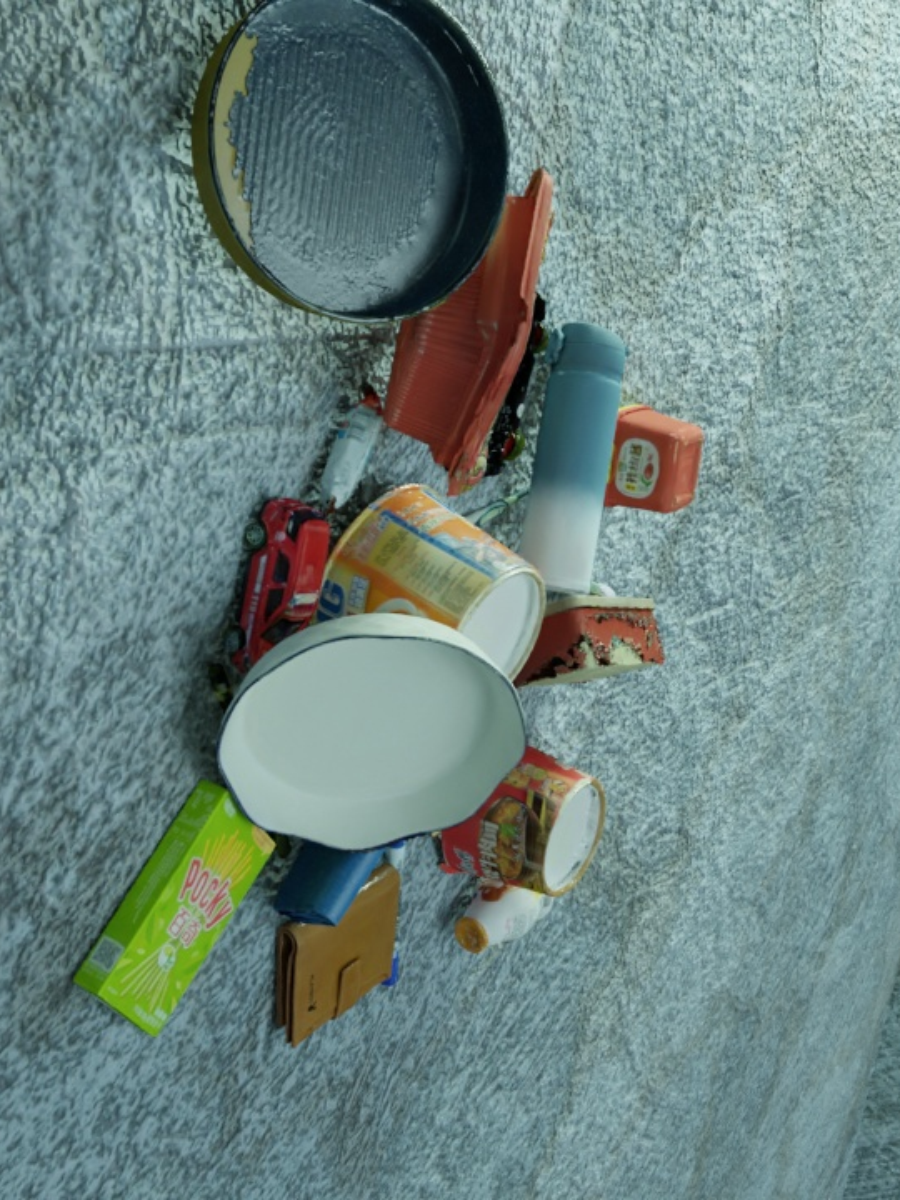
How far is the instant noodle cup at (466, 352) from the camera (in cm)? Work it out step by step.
Edge pixels: (539, 168), (435, 463)
Physical size ≈ 20.7 cm
Size in the image = √((539 − 435)² + (463 − 168)²) = 313 px
Focal length ≈ 1530 px
Distance from the camera = focal length × physical size / size in the image = 1530 × 20.7 / 313 = 101.2 cm
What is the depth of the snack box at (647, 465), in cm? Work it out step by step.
Edge pixels: (650, 407), (634, 508)
Physical size ≈ 9.3 cm
Size in the image = √((650 − 634)² + (508 − 407)²) = 102 px
Distance from the camera = focal length × physical size / size in the image = 1530 × 9.3 / 102 = 139.5 cm
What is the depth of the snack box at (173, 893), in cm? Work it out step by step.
Edge pixels: (238, 810), (111, 1008)
Physical size ≈ 15.8 cm
Size in the image = √((238 − 111)² + (1008 − 810)²) = 235 px
Distance from the camera = focal length × physical size / size in the image = 1530 × 15.8 / 235 = 102.9 cm
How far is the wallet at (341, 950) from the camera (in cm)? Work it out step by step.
Edge pixels: (392, 863), (291, 1044)
Physical size ≈ 16.5 cm
Size in the image = √((392 − 291)² + (1044 − 863)²) = 207 px
Distance from the camera = focal length × physical size / size in the image = 1530 × 16.5 / 207 = 122.0 cm
